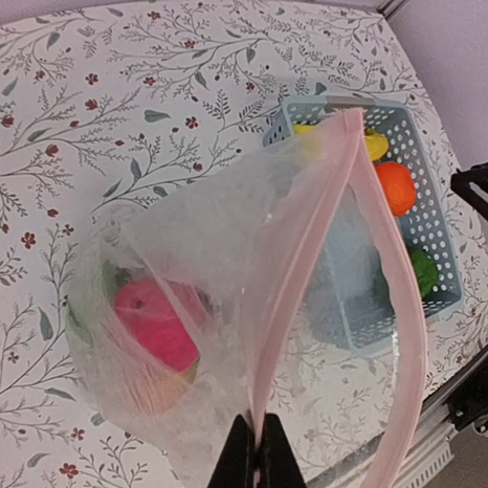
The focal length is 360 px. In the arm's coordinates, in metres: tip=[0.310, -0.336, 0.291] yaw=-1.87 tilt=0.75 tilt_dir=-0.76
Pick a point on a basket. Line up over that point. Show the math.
Basket: at (361, 329)
Spot straight below the gripper: (153, 350)
Offset right in the picture ≈ 0.257 m
Offset up in the picture ≈ 0.020 m
Picture right, in the arm's axes = (cos(yaw), sin(yaw)) = (cos(-1.87), sin(-1.87)) = (-0.295, -0.956)
Picture up, in the arm's axes = (-sin(yaw), cos(yaw)) = (0.956, -0.295)
Move = offset right × picture right + offset up × picture up = 0.257 × (-0.295, -0.956) + 0.020 × (0.956, -0.295) = (-0.057, -0.252) m
New position = tip + move = (0.310, -0.336) + (-0.057, -0.252) = (0.253, -0.588) m
Length of the move = √((-0.057)² + (-0.252)²) = 0.258 m
Lined up already (within 0.02 m)? 0.258 ≥ 0.02, so no
